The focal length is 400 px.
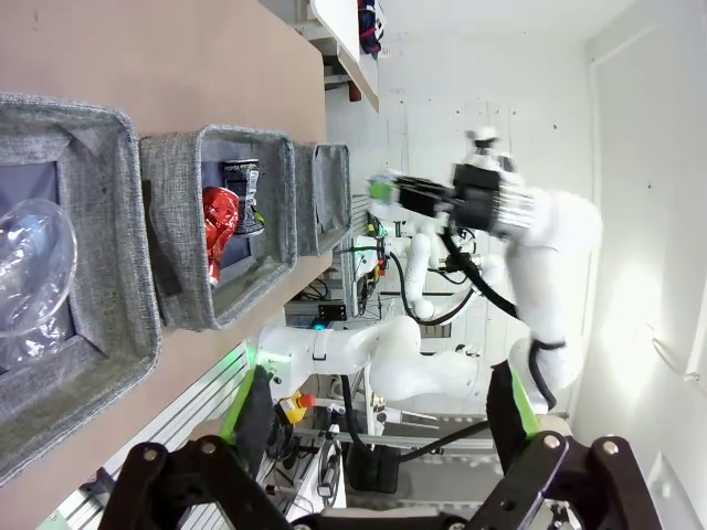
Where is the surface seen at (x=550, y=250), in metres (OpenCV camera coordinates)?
(0.272, -0.029, 0.517)

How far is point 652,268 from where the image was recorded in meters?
2.100

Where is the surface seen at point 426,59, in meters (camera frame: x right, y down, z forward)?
(0.583, -1.759, 2.979)

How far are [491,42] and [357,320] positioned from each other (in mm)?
2537

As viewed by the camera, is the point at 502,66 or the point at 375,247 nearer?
the point at 375,247

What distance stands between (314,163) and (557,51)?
3.137 metres

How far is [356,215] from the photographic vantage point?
2.102 meters

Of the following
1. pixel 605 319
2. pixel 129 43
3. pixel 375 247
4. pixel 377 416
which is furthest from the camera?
pixel 605 319

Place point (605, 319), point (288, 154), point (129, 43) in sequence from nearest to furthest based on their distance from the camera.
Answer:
point (129, 43) < point (288, 154) < point (605, 319)

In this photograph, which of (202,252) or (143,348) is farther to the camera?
(202,252)

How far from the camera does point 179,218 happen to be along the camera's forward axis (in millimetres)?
363

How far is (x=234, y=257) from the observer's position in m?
0.592

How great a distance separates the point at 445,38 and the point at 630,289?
8.068 feet

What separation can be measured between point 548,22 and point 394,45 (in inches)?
51.37

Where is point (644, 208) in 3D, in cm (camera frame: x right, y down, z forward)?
(191.6, -41.6, 216.1)

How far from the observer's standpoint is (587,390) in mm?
3176

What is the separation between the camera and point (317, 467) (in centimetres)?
109.5

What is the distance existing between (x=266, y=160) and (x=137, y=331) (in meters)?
0.383

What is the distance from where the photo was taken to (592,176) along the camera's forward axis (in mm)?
2910

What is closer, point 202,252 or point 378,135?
point 202,252

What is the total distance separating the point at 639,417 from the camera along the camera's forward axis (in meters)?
2.172

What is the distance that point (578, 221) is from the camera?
0.496 m

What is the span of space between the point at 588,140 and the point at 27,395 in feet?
11.904
